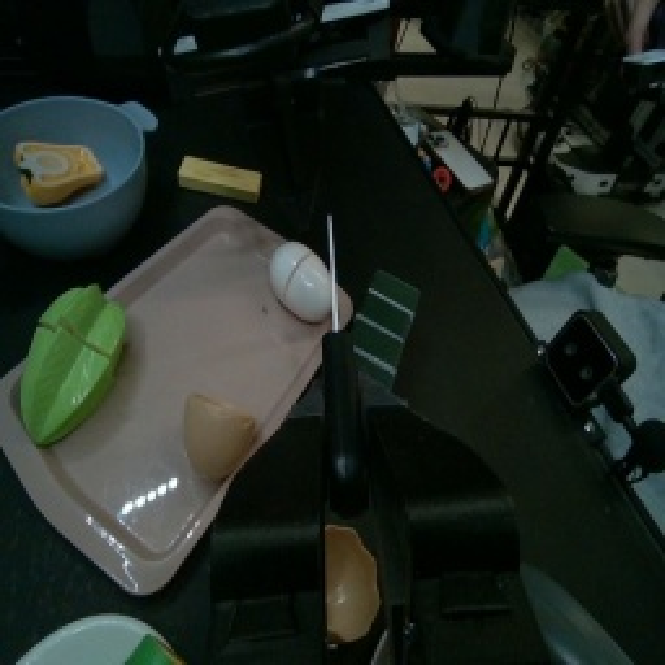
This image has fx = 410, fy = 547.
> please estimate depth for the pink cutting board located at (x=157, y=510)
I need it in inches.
10.4 inches
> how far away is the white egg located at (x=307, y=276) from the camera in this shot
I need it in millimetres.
346 millimetres
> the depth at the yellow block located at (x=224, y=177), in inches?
17.7 inches
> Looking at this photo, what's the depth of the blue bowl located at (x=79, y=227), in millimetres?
328 millimetres
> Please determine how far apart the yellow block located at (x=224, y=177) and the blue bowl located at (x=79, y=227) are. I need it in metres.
0.161 metres
